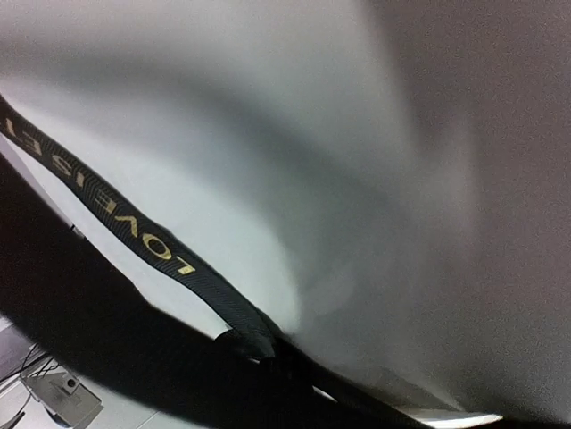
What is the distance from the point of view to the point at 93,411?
26.31 inches

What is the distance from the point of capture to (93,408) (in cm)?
68.5
